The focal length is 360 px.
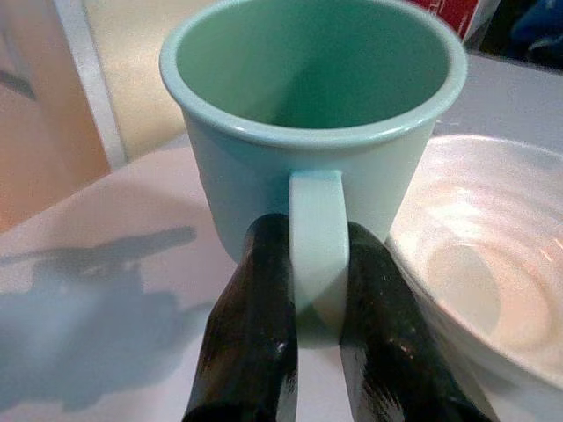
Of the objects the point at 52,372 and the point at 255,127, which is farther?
the point at 52,372

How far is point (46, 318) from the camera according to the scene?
177 millimetres

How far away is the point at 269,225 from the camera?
83mm

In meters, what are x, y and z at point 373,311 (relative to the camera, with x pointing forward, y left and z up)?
(0.060, -0.015, -0.018)

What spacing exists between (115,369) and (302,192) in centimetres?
14.1

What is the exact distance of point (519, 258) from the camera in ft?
0.720

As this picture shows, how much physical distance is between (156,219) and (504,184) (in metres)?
0.226

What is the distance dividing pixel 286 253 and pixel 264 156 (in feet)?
0.072

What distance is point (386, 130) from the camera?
0.073 m

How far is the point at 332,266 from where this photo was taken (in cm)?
7.1

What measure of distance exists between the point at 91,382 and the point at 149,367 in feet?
0.081

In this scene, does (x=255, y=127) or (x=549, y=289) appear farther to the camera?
(x=549, y=289)

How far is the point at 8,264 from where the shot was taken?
0.196m

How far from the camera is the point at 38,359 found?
0.535 ft

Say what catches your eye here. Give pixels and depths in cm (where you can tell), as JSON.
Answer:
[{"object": "mug", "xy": [313, 114]}, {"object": "bowl", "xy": [476, 254], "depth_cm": 21.9}]

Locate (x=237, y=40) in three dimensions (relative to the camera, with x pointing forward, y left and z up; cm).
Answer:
(12.5, 1.5, 5.9)

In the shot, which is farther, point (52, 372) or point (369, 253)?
point (52, 372)

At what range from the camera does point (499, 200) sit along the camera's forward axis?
23.2 centimetres
